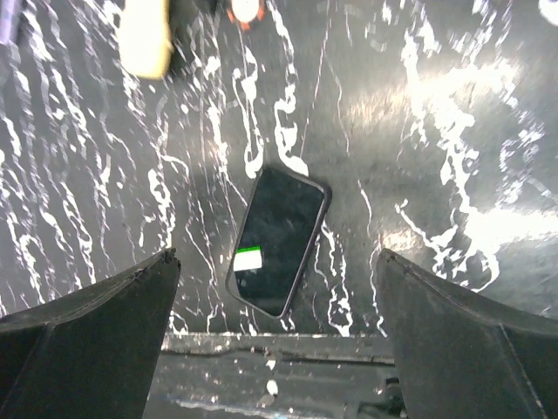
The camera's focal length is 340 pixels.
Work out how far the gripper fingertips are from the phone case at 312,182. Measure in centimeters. Roughly 17.0 centimeters.
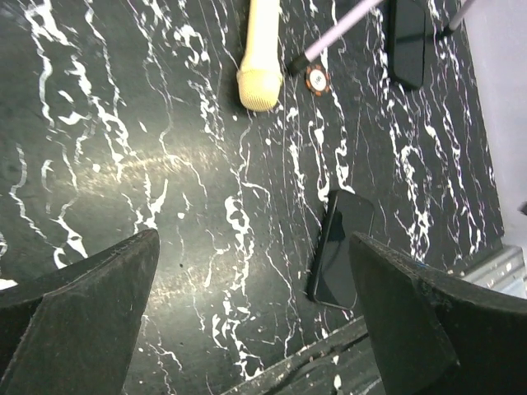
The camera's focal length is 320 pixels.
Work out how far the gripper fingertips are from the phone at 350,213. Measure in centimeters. Roughly 31.0 centimeters.
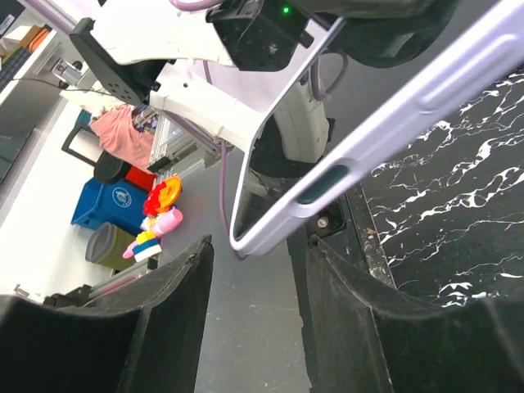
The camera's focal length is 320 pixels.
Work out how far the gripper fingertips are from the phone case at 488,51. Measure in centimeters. Roughly 11.1 centimeters.
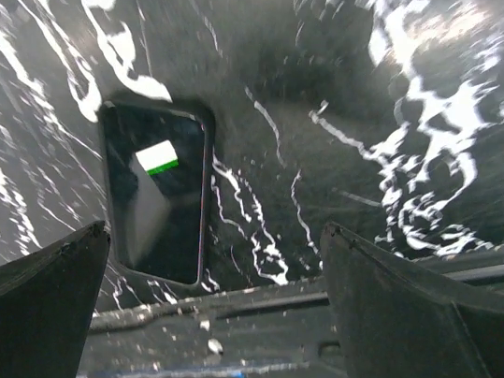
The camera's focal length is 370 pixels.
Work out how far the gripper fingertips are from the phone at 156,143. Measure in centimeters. Roughly 9.8 centimeters.
